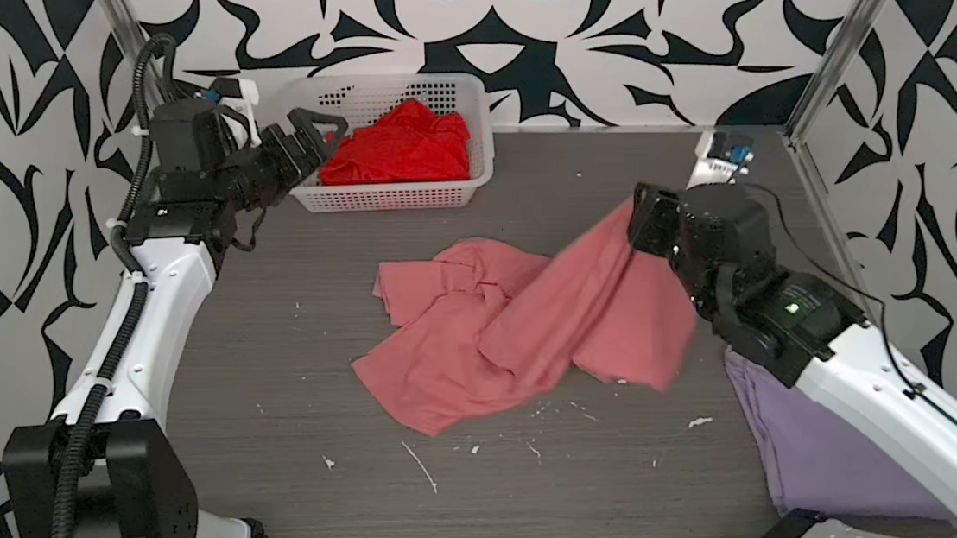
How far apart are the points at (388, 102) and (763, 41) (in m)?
0.671
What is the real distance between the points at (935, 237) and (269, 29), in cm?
107.0
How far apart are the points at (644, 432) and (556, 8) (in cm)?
67.0
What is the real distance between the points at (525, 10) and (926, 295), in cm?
73.9
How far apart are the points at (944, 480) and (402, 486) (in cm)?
58.9
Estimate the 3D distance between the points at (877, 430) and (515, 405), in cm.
48.9
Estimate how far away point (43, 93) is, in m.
0.895
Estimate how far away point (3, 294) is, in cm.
82.3
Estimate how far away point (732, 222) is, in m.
0.524
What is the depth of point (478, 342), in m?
0.935
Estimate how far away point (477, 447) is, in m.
0.862
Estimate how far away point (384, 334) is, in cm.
96.6
